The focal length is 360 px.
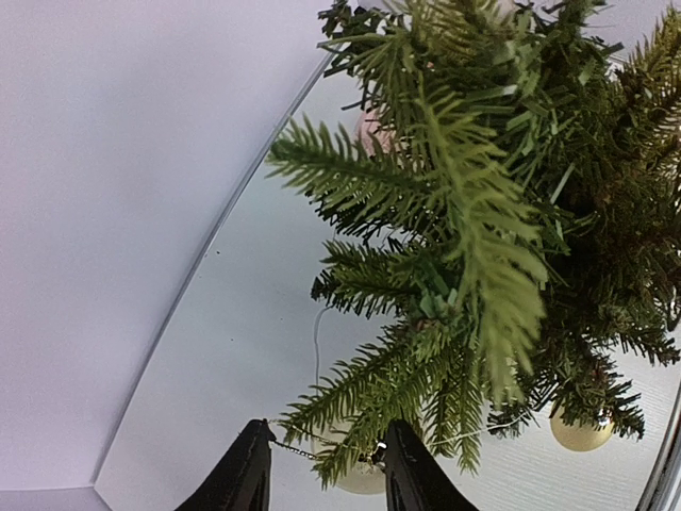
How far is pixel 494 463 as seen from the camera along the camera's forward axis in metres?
0.329

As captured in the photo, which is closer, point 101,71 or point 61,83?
point 61,83

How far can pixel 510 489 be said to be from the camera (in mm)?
311

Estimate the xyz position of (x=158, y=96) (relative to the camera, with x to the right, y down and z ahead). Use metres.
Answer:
(-0.224, -0.199, 0.405)

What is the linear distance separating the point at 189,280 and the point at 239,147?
233mm

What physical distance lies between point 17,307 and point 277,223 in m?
0.381

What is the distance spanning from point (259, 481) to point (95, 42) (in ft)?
1.446

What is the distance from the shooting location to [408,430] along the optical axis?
3.27 inches

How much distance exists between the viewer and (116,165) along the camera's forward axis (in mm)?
390

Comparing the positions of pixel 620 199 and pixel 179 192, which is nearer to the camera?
pixel 620 199

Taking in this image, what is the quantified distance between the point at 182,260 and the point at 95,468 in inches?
16.27

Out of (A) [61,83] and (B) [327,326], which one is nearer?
(A) [61,83]

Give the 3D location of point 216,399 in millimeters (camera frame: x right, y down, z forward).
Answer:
(-157, 206, 453)

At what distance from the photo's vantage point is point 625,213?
0.281 feet

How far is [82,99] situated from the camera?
12.51 inches

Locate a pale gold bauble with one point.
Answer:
(355,480)

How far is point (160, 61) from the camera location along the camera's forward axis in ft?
1.266

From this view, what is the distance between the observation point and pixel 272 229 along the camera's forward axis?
53.2 cm
